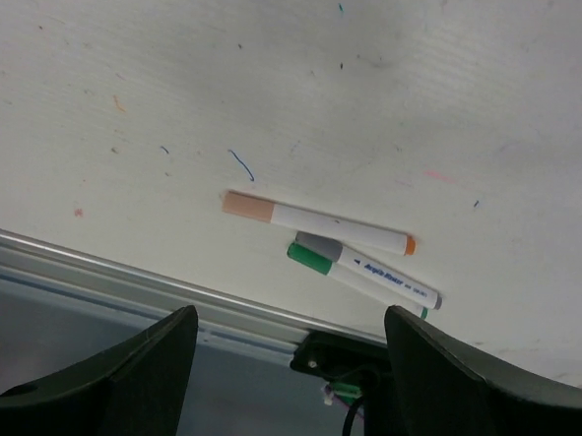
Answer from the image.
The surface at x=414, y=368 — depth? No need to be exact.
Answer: 11 centimetres
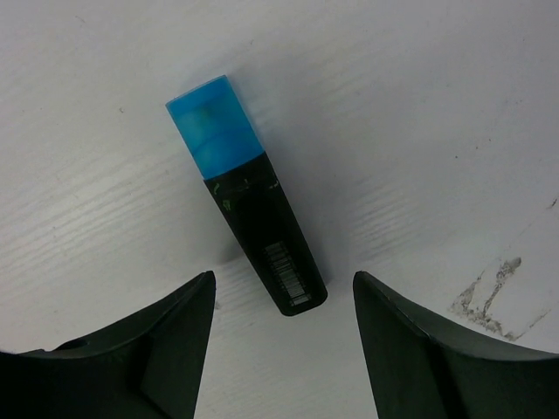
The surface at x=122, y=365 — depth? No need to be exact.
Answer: 7 centimetres
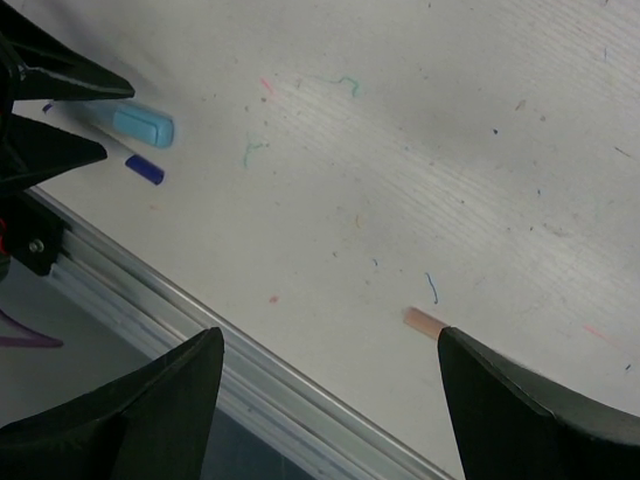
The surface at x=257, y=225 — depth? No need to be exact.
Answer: 36 centimetres
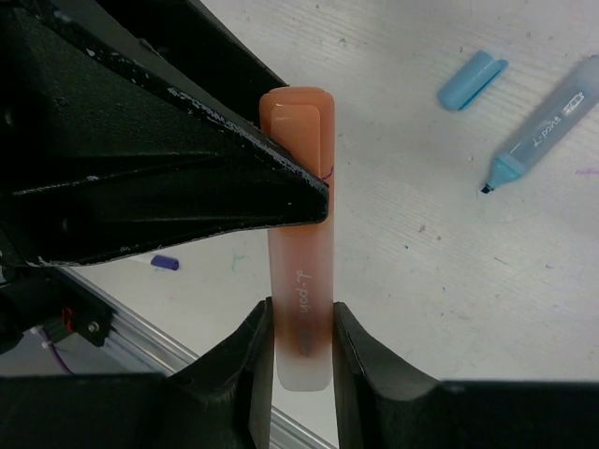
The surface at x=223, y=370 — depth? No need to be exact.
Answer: 8 centimetres
